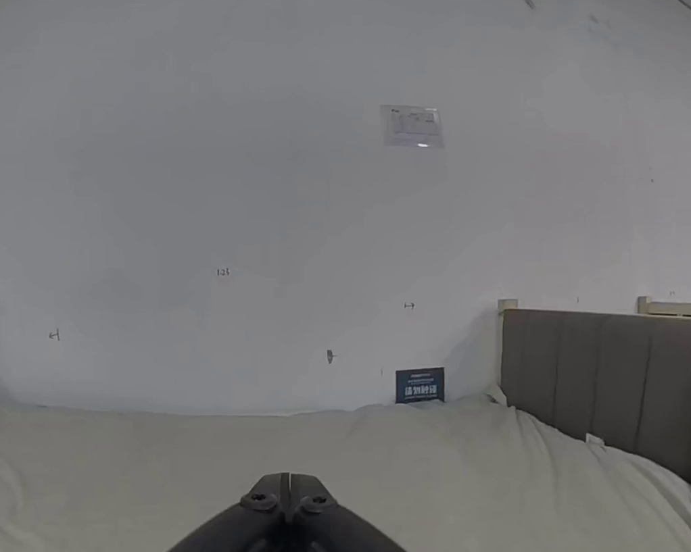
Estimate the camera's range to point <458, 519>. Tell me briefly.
Point <458, 519> appears at a camera distance of 20.2 inches.

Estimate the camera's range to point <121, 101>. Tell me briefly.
Point <121, 101> appears at a camera distance of 45.8 inches.

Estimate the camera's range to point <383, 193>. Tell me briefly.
Point <383, 193> appears at a camera distance of 50.6 inches.

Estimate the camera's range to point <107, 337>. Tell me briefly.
Point <107, 337> appears at a camera distance of 43.5 inches.

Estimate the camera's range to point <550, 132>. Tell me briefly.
Point <550, 132> appears at a camera distance of 55.8 inches.

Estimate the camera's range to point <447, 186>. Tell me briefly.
Point <447, 186> appears at a camera distance of 52.1 inches.

